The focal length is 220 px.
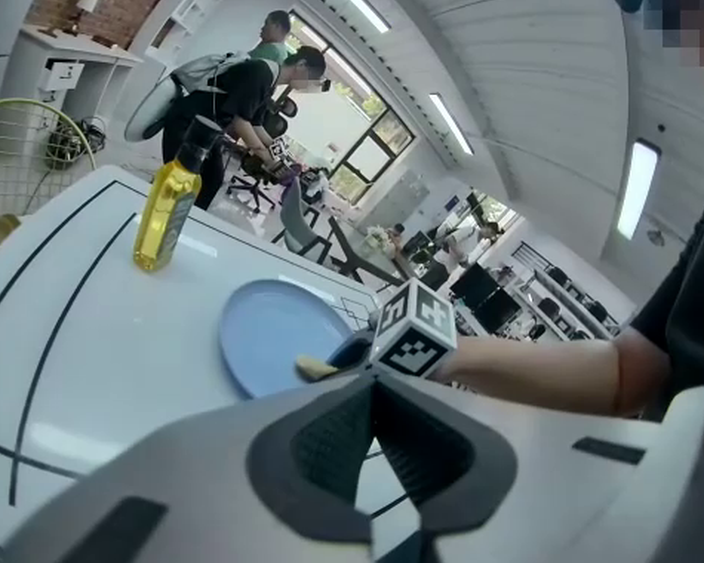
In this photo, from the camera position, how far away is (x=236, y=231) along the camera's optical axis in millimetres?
471

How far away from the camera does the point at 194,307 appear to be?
27.8 centimetres

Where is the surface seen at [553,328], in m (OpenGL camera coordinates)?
(2.660, -0.671, -2.301)

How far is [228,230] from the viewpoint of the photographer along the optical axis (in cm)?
45.3

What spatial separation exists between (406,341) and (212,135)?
29.3 cm

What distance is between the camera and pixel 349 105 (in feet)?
11.205

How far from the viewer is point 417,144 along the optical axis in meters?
3.818

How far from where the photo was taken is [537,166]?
2241mm

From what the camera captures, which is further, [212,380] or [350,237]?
[350,237]

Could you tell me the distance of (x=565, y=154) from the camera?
5.392 feet

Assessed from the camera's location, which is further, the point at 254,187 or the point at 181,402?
the point at 254,187

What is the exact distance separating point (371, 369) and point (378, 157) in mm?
4616

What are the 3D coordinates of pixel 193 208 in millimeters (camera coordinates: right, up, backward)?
(-339, 150, -412)

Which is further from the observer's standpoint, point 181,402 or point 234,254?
point 234,254

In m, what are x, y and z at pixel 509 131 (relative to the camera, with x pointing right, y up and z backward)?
(2.050, 1.985, -2.168)

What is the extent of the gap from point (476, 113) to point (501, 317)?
8.687 feet

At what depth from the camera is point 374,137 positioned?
3807mm

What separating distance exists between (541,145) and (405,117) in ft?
8.780

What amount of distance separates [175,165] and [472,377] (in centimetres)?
41.4

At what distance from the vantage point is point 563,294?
2.270 meters

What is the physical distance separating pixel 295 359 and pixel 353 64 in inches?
185.24

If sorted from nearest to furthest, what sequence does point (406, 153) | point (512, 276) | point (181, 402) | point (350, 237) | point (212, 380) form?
point (181, 402), point (212, 380), point (350, 237), point (512, 276), point (406, 153)

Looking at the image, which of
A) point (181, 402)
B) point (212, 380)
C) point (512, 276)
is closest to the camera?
point (181, 402)
